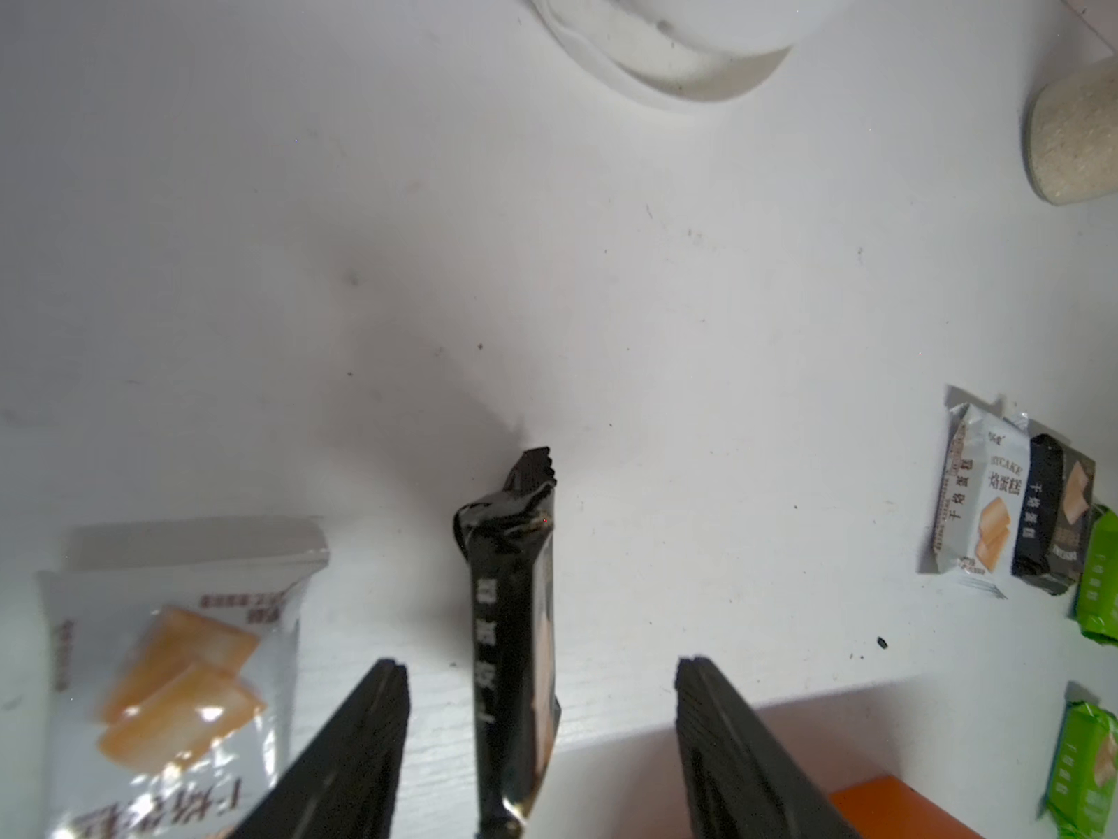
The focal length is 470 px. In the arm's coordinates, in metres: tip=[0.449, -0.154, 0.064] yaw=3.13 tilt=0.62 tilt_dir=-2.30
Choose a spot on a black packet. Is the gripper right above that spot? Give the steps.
Black packet: at (1058, 499)
Where the gripper would land: (475, 590)
Gap right in the picture ≈ 0.314 m
Gap up in the picture ≈ 0.003 m
Picture right, in the arm's axes = (cos(yaw), sin(yaw)) = (cos(3.13), sin(3.13)) = (-1.000, 0.012)
Picture up, in the arm's axes = (-sin(yaw), cos(yaw)) = (-0.012, -1.000)
Move = gap right × picture right + gap up × picture up = 0.314 × (-1.000, 0.012) + 0.003 × (-0.012, -1.000) = (-0.314, 0.001) m
Target = tip + move = (0.449, -0.154) + (-0.314, 0.001) = (0.135, -0.153) m
Distance to move = √((-0.314)² + 0.001²) = 0.314 m
Lined up (within 0.02 m)? 0.314 ≥ 0.02, so no
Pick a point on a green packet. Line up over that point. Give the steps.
Green packet: at (1091, 749)
Where the gripper would land: (475, 590)
Gap right in the picture ≈ 0.372 m
Gap up in the picture ≈ -0.143 m
Picture right, in the arm's axes = (cos(yaw), sin(yaw)) = (cos(3.13), sin(3.13)) = (-1.000, 0.012)
Picture up, in the arm's axes = (-sin(yaw), cos(yaw)) = (-0.012, -1.000)
Move = gap right × picture right + gap up × picture up = 0.372 × (-1.000, 0.012) + (-0.143) × (-0.012, -1.000) = (-0.370, 0.147) m
Target = tip + move = (0.449, -0.154) + (-0.370, 0.147) = (0.079, -0.007) m
Distance to move = √((-0.370)² + 0.147²) = 0.398 m
Lined up before the move (within 0.02 m)? 0.398 ≥ 0.02, so no
